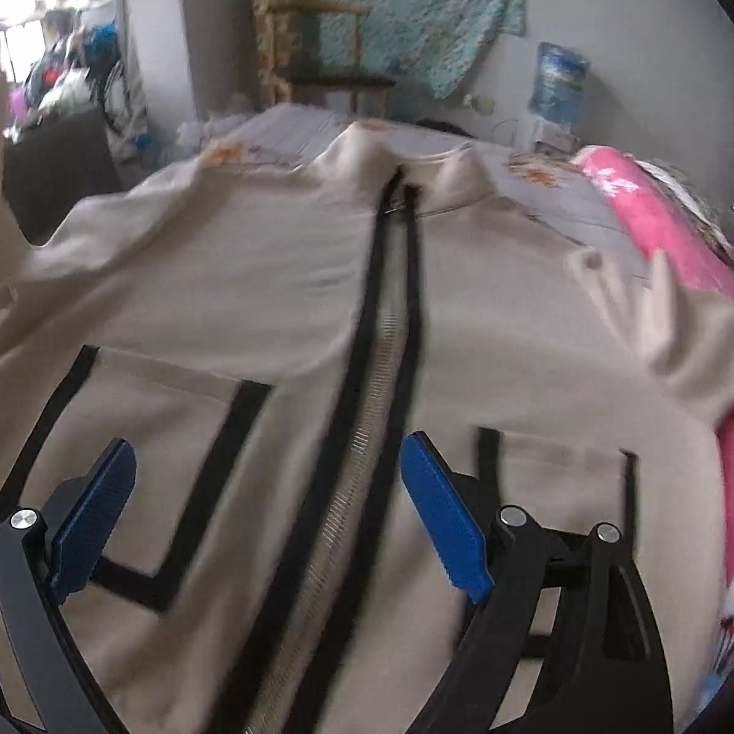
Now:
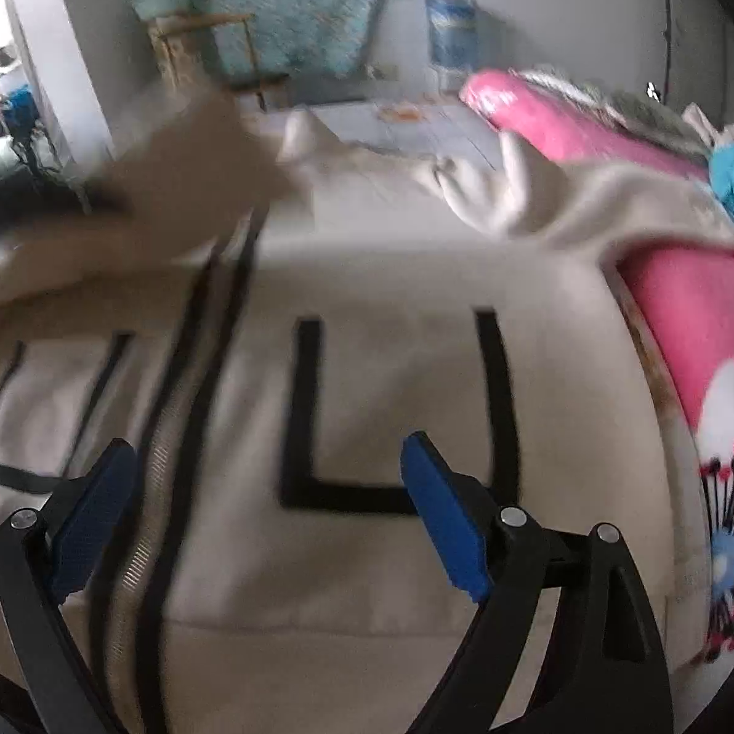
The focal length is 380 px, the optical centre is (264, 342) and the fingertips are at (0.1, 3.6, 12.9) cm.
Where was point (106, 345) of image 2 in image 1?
[229, 393]
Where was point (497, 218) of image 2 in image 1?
[642, 342]
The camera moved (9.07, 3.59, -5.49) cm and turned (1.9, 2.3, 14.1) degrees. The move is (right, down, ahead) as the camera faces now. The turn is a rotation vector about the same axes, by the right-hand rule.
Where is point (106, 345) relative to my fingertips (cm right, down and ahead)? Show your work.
Match in image 1: (229, 393)
Lens distortion: too large to triangulate
Depth by eye: about 24.8 cm
Right of the camera: about -11.0 cm
Down from the camera: about 0.2 cm
From the fingertips = (right, down, depth) - fingertips = (-11.0, 0.2, 24.8) - (0.1, 3.6, 12.9) = (-11.1, -3.4, 11.9) cm
If I closed now, would that point be between the fingertips? no
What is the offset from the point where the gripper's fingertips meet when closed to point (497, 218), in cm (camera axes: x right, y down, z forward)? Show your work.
Match in image 1: (642, 342)
Lens distortion: too large to triangulate
Depth by eye: about 24.3 cm
Right of the camera: about 18.0 cm
Down from the camera: about -9.6 cm
From the fingertips = (right, down, depth) - fingertips = (18.0, -9.6, 24.3) - (0.1, 3.6, 12.9) = (17.9, -13.2, 11.4) cm
If I closed now, would that point be between the fingertips? no
